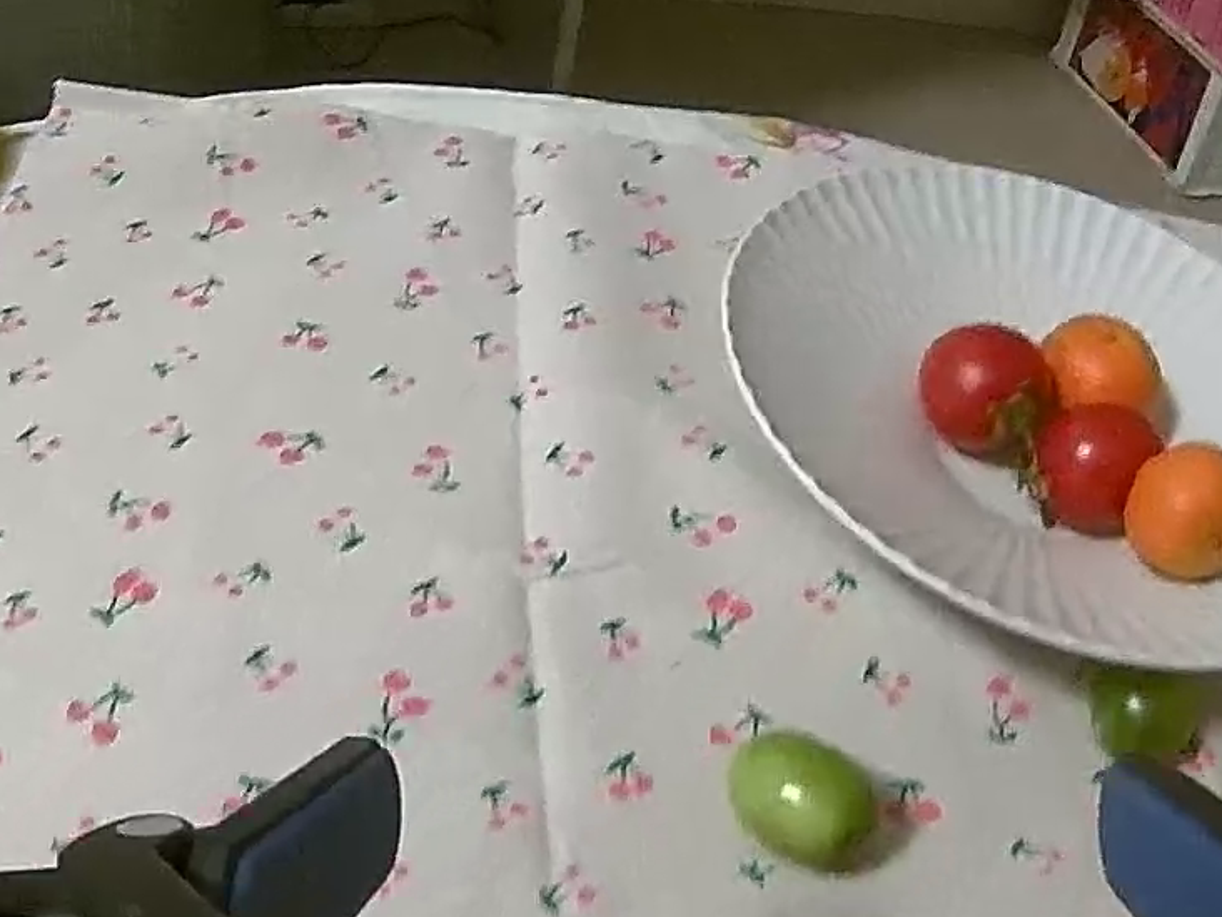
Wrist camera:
Which one is more in the foreground, the smooth orange fruit @ x=1191, y=520 or the green fruit @ x=810, y=807? Reply in plain English.
The green fruit is the nearer one.
distance camera the white ribbed shallow plate @ x=848, y=279
Answer in inches. Reply in plain English.
The depth is 15.0 inches.
I need the actual distance from the green fruit @ x=810, y=807 to the white ribbed shallow plate @ x=848, y=279, not the on-screen one. Answer in inches. Reply in plain English.
It's about 7.1 inches.
Not the length, the width: how wide is the green fruit @ x=810, y=807 (inches)? Reply in plain English.
I'd estimate 1.3 inches.
